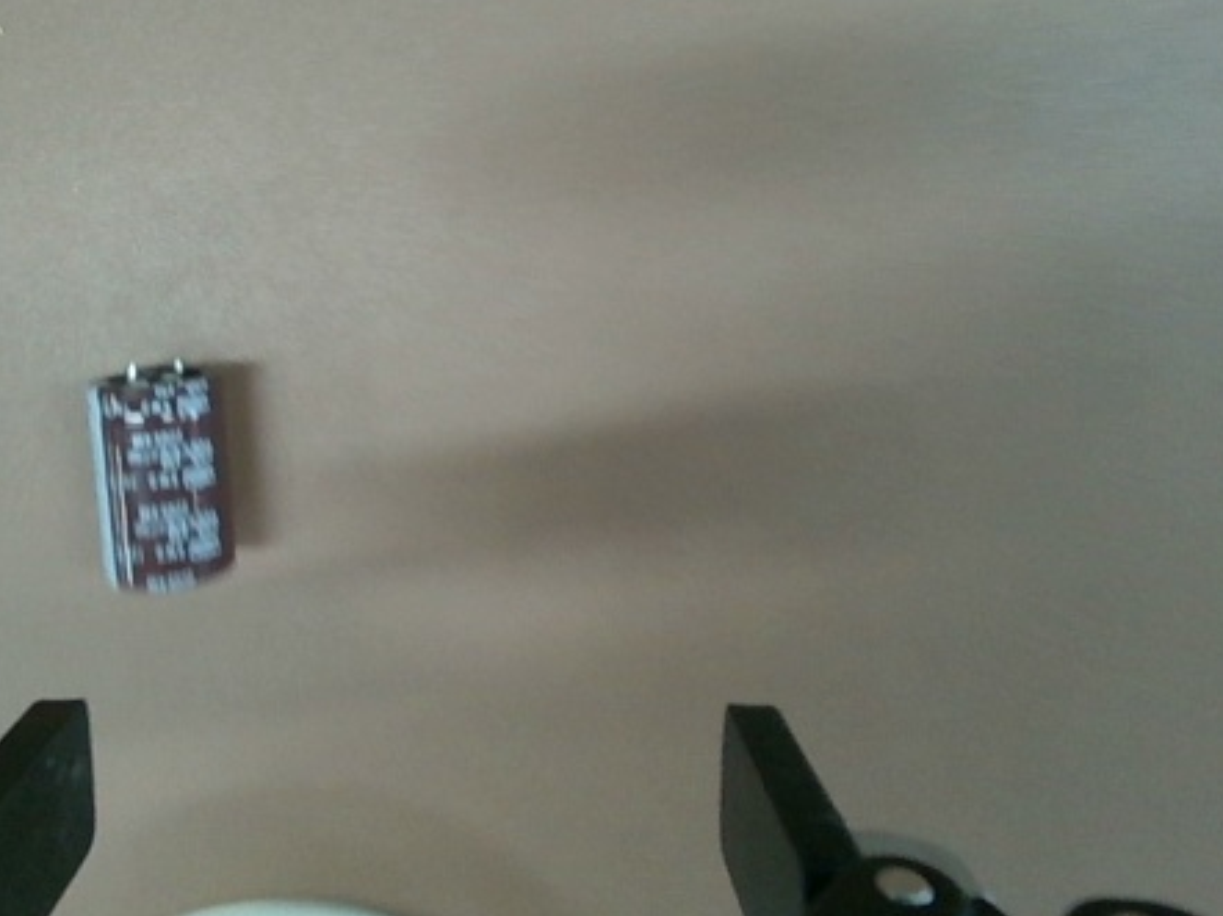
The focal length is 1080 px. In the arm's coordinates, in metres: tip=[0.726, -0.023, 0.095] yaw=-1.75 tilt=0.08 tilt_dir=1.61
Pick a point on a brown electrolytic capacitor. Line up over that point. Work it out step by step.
Brown electrolytic capacitor: pixel (153, 416)
Where the gripper would land: (461, 572)
Error right in the picture ≈ -0.064 m
Error up in the picture ≈ 0.042 m
Picture right, in the arm's axes = (cos(yaw), sin(yaw)) = (cos(-1.75), sin(-1.75)) = (-0.178, -0.984)
Picture up, in the arm's axes = (-sin(yaw), cos(yaw)) = (0.984, -0.178)
Move = error right * picture right + error up * picture up = -0.064 * (-0.178, -0.984) + 0.042 * (0.984, -0.178) = (0.053, 0.056) m
New position = tip + move = (0.726, -0.023) + (0.053, 0.056) = (0.779, 0.033) m
Distance to move = sqrt(0.053^2 + 0.056^2) = 0.077 m
Lined up before the move (within 0.02 m)? 0.077 >= 0.02, so no
